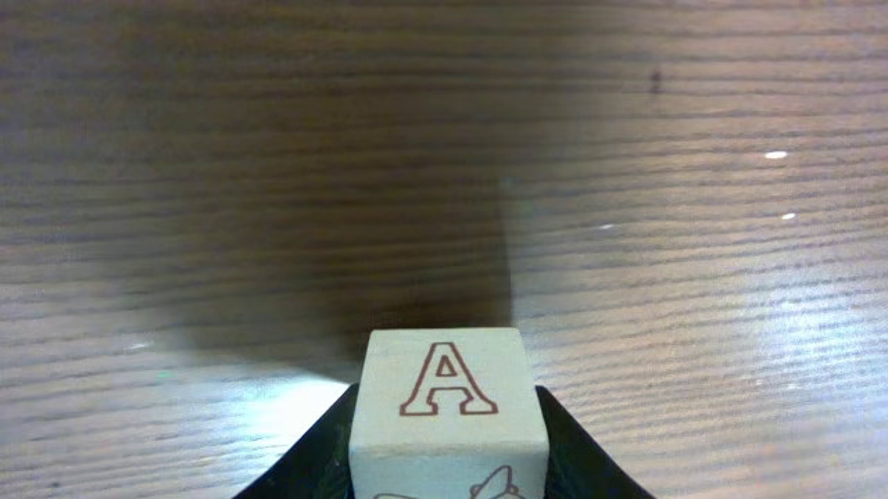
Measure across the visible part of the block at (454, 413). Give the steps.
Real size ≈ 3.2 cm
Edge pixels: (355, 413), (541, 413)
Apparent size = 541 − 355 = 186 px
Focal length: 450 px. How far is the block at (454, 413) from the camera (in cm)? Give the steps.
Distance from the camera = focal length × real size / apparent size = 450 × 3.2 / 186 = 7.7 cm
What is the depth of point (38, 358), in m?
0.086
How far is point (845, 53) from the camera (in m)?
0.101
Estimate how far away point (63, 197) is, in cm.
7.8
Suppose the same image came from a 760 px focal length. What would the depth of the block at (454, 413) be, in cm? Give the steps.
Distance from the camera = focal length × real size / apparent size = 760 × 3.2 / 186 = 13.1 cm
